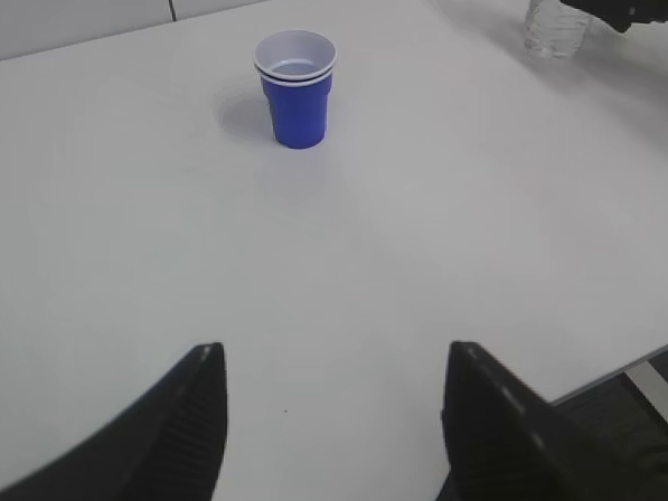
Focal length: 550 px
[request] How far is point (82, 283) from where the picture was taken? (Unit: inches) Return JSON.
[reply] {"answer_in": 16.8}
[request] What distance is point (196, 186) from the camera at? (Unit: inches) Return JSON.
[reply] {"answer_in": 19.5}
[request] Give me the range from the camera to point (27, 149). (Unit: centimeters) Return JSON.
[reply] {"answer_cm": 52.4}
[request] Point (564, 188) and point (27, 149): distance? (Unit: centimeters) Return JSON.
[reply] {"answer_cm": 49.8}
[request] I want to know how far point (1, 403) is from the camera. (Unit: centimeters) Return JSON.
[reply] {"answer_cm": 36.9}
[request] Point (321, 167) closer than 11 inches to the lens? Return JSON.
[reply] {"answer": false}
